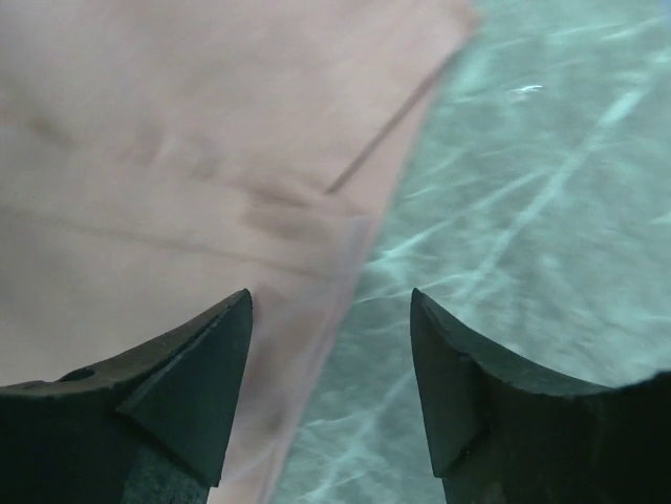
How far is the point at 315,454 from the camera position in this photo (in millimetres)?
199

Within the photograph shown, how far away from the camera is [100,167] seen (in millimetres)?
166

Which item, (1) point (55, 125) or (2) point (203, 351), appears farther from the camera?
(1) point (55, 125)

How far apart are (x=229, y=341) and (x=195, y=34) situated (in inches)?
5.02

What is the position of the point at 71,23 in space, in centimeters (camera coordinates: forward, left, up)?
(15.8, 10.6, 8.8)

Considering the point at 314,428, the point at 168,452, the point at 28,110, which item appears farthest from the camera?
the point at 314,428

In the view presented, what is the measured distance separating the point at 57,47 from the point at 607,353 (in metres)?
0.300

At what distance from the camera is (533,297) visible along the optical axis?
0.702ft

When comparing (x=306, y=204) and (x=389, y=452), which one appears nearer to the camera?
(x=306, y=204)

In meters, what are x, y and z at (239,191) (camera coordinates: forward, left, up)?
(0.178, 0.045, 0.025)

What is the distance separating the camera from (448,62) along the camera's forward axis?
0.191 meters

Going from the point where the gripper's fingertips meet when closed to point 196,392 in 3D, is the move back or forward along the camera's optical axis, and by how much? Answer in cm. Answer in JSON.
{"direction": "back", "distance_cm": 5.5}

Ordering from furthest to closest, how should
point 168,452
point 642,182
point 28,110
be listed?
point 642,182 > point 28,110 > point 168,452

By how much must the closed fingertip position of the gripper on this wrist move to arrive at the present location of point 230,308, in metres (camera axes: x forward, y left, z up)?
(-0.026, 0.028, 0.001)

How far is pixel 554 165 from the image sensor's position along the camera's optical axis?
20.8cm

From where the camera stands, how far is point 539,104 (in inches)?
7.96

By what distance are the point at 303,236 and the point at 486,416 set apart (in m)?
0.130

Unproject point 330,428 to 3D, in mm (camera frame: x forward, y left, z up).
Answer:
(199, 6, -87)

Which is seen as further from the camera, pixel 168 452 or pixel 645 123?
pixel 645 123

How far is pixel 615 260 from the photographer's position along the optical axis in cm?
22.2

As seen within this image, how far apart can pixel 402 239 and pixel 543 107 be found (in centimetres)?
9.7

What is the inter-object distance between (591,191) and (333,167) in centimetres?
13.7

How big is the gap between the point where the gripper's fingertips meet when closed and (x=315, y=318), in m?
0.044

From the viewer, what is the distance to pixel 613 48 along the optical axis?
207 mm

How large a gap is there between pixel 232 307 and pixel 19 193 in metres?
0.105

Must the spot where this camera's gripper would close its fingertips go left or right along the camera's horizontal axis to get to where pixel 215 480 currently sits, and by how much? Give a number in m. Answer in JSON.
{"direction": "left", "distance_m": 0.029}

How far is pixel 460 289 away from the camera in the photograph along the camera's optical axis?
20.5 cm
